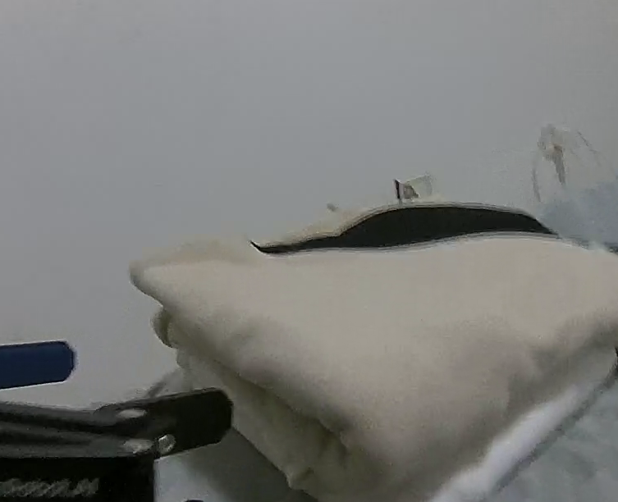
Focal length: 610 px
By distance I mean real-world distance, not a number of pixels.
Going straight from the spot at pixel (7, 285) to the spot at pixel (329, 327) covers 80.6 cm.
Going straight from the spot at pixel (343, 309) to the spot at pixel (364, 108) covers 101.7 cm.
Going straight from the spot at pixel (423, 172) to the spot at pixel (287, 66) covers 40.0 cm.
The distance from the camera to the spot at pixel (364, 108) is 120.7 cm.
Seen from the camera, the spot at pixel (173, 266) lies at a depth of 29.5 cm.
